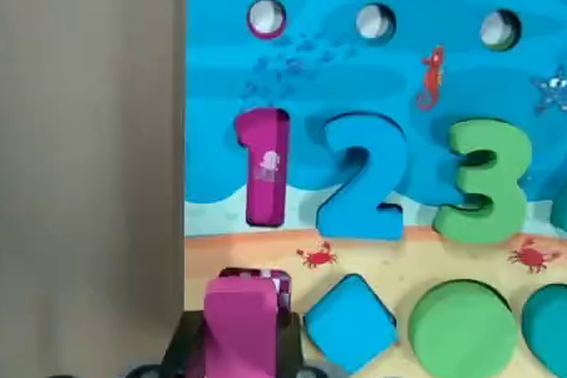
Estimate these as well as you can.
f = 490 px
Would pulling the green circle to the right bring it closer to the centre of the photo?
A) yes
B) no
-> B
After a quarter turn clockwise, is the green circle above or below the blue diamond?
A) above
B) below
-> B
